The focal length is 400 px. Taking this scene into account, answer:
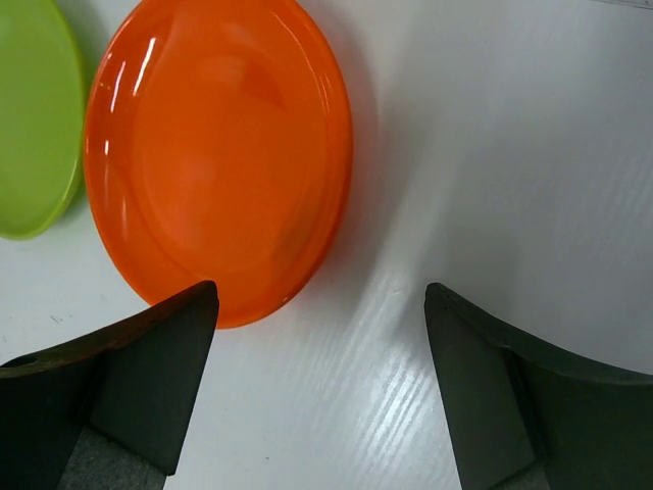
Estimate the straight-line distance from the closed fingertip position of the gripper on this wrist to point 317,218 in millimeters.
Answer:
29

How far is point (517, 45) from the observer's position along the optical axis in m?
0.130

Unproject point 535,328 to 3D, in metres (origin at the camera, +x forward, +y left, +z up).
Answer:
(0.135, -0.068, -0.029)

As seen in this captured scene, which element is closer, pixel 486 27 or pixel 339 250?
pixel 486 27

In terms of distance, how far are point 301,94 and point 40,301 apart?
237mm

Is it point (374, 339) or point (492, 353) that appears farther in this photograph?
point (374, 339)

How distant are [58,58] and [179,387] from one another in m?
0.214

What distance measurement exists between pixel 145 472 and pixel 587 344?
134mm

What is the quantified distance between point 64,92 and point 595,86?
25.8 cm

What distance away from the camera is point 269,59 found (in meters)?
0.165

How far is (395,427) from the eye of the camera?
161 millimetres

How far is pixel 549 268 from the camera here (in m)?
0.132

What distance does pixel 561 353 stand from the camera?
0.274 feet

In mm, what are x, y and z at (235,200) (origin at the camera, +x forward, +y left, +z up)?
(181, 45, 19)

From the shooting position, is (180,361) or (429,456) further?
(429,456)

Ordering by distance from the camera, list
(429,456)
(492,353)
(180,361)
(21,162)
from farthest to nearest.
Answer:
(21,162) > (429,456) > (180,361) > (492,353)

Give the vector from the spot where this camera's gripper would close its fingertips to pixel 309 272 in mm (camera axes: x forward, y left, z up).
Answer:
(5, 4, 8)

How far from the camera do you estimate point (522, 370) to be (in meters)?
0.074

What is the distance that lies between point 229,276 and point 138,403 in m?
0.096

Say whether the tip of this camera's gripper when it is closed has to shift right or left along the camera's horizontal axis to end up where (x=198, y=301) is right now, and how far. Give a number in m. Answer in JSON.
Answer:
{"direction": "left", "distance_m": 0.039}

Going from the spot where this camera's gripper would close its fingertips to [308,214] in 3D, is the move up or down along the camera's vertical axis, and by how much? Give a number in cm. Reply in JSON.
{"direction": "up", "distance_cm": 3.0}

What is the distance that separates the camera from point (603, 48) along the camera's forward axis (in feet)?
0.394

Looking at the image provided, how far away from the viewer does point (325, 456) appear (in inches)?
6.97

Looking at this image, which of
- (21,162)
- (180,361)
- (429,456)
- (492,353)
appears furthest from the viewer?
(21,162)

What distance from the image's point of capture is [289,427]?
0.184m

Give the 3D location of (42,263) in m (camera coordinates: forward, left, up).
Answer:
(0.262, 0.194, -0.014)

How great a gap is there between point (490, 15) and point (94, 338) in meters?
0.151
